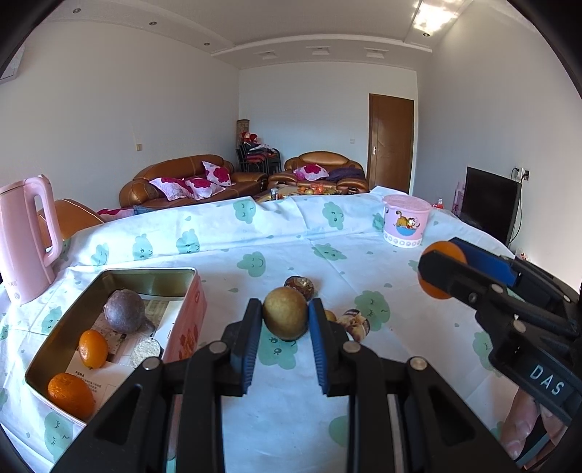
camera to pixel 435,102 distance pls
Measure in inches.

91.3 inches

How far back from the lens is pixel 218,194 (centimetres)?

245.6 centimetres

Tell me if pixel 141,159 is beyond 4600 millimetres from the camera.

no

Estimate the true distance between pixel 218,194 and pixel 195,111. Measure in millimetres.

1689 millimetres

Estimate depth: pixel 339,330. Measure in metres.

0.093 metres

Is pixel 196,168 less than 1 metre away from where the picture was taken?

no

